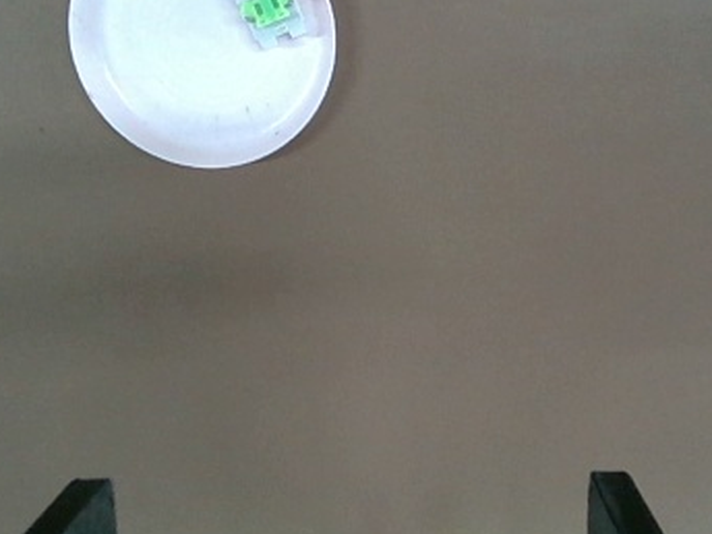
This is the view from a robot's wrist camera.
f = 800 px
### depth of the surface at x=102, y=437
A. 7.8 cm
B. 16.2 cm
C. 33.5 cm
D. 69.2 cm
D

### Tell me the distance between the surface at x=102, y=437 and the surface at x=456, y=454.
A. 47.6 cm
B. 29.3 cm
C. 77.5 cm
B

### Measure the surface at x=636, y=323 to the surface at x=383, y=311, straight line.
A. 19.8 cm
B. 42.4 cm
A

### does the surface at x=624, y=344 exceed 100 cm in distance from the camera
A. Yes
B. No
B

